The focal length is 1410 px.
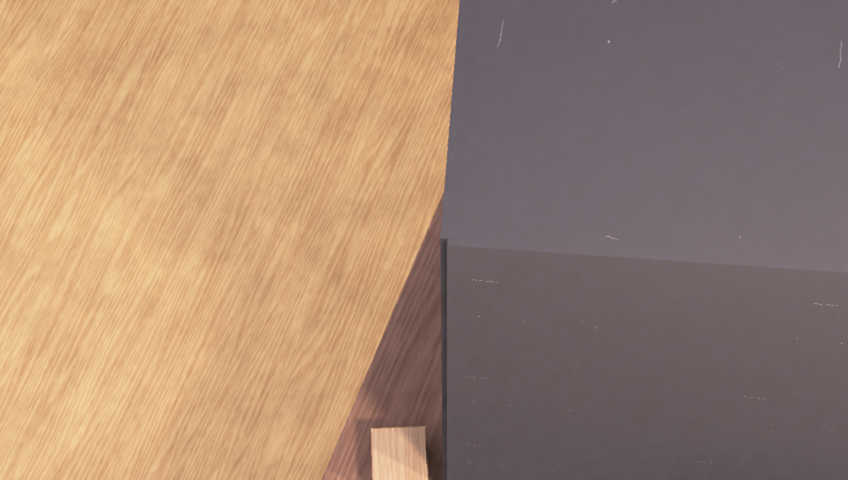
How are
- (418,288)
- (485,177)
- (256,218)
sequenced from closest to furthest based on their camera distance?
(485,177) → (418,288) → (256,218)

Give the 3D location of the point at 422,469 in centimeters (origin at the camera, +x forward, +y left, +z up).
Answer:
(123.0, 0.1, -20.1)

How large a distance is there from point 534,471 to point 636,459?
0.324 ft

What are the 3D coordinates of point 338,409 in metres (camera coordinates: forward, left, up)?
(1.987, 0.121, -0.239)

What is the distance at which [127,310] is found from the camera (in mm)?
2047

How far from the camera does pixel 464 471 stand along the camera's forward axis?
1158mm

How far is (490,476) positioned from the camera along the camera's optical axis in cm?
116.7

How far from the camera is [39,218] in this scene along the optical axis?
2.105 m

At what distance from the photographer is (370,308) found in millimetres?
2043

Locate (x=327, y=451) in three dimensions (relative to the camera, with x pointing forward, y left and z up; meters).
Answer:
(1.964, 0.135, -0.295)

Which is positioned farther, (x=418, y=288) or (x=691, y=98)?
(x=418, y=288)

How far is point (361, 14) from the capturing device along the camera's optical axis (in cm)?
223.0

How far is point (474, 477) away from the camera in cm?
117.5

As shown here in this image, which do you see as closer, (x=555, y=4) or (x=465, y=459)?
(x=555, y=4)

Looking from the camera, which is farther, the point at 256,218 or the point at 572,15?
the point at 256,218

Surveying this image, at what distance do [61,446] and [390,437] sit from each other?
0.881 m

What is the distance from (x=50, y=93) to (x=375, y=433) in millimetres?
1155

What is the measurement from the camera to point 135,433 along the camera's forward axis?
6.489ft

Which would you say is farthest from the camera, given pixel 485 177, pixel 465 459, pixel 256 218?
pixel 256 218

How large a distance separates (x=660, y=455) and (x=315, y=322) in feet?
3.398

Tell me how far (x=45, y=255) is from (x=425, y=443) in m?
1.025

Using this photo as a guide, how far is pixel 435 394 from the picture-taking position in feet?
4.285

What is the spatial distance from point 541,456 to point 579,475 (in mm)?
64
